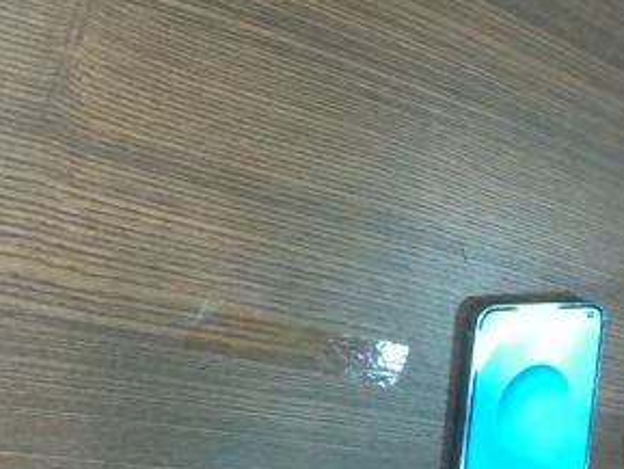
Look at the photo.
Who is nearer to the camera, pixel (357, 96) or pixel (143, 3)?
A: pixel (143, 3)
B: pixel (357, 96)
A
Report the depth difference of pixel (365, 366) with respect to pixel (255, 48).
A: 5.7 cm
B: 3.8 cm
B
which one closer to camera, pixel (504, 459) or pixel (305, 72)?
A: pixel (504, 459)
B: pixel (305, 72)
B
i need the depth for pixel (484, 353)
A: 29.4 cm
B: 13.9 cm
A
Please determine how far apart pixel (484, 353) and pixel (305, 72) are.
A: 9.5 cm
B: 19.9 cm
C: 13.8 cm
D: 6.6 cm
C
Could you tell me how far apart pixel (365, 366) and pixel (255, 48) really are?
A: 8.2 cm
B: 12.9 cm
C: 20.2 cm
D: 31.6 cm
B
